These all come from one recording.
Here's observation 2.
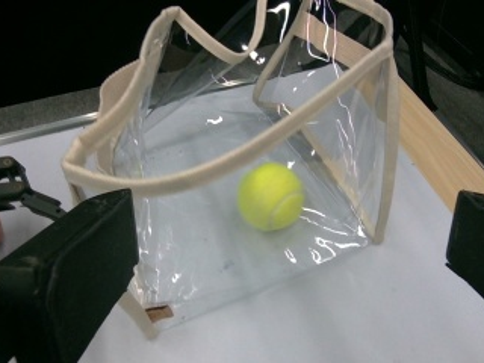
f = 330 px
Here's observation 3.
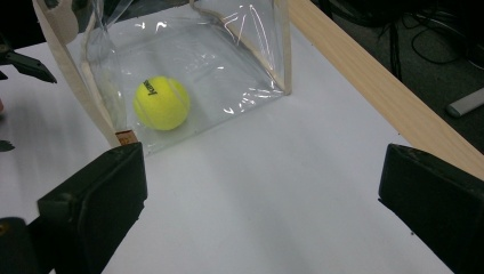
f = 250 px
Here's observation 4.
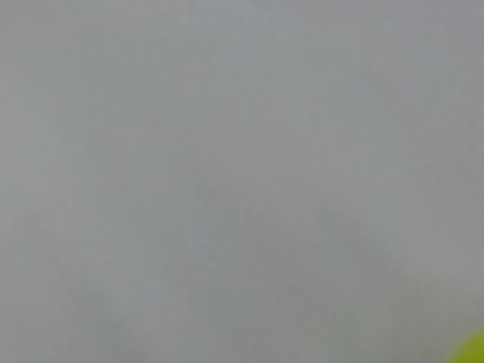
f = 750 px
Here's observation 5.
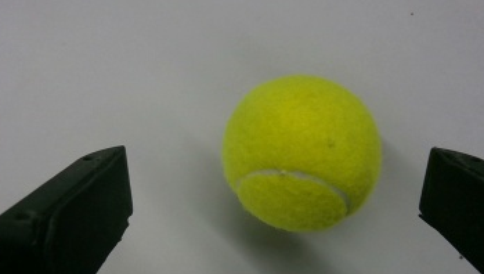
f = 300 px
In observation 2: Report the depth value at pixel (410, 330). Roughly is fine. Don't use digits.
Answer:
Twenty-nine centimetres
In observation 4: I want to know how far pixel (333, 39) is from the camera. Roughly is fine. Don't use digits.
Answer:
Thirty-one centimetres
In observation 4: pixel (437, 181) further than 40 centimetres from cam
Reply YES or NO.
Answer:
NO
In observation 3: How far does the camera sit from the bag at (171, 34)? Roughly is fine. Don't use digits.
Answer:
Forty-three centimetres
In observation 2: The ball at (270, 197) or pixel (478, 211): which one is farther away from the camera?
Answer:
The ball at (270, 197)
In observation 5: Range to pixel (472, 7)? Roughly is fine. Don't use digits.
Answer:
Twenty centimetres
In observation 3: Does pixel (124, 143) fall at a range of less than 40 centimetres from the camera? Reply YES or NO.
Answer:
YES
